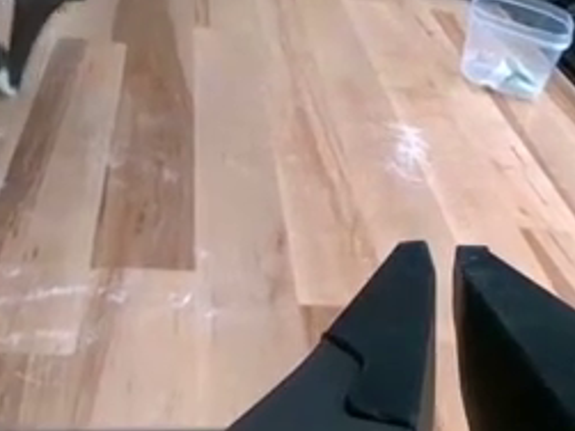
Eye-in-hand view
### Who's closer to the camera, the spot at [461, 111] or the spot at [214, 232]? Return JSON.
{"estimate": "spot at [214, 232]"}

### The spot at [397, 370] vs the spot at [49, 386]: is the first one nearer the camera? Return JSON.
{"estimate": true}

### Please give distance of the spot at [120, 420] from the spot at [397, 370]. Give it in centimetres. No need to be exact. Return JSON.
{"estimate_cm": 22}

